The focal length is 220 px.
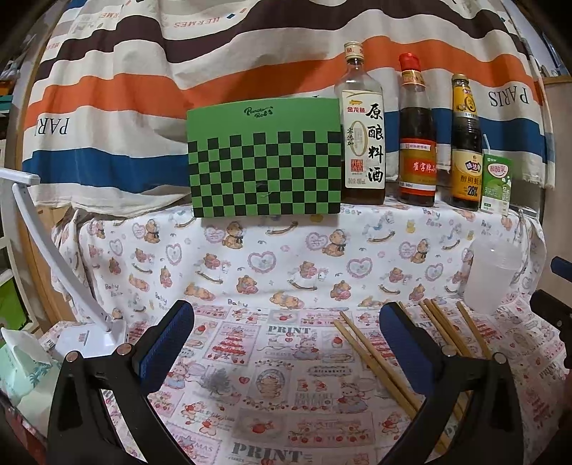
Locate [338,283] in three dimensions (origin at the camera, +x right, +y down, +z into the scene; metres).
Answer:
(0.075, 0.063, 0.298)

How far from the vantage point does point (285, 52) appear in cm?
25.1

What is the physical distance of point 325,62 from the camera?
29.8 cm

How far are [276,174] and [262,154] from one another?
0.089 feet

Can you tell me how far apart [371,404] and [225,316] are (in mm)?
222

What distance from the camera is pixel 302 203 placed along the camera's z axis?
0.243 m

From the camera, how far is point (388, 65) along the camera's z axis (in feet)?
0.786

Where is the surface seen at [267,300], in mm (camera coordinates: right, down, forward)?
(-24, 89, 311)

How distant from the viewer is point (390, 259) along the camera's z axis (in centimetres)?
28.4

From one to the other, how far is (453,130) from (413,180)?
13.9 centimetres

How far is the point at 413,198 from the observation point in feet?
0.952

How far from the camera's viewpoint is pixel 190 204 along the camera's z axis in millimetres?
327

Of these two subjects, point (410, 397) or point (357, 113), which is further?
point (357, 113)

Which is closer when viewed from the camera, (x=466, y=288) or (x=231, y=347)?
(x=231, y=347)

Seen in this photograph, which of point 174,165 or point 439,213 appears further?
point 174,165

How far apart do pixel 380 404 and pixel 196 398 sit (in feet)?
0.566

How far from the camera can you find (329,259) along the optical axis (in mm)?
288

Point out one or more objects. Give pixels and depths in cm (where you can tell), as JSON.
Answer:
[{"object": "translucent plastic cup", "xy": [492, 275]}, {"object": "printed tablecloth", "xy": [272, 343], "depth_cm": 24.1}]
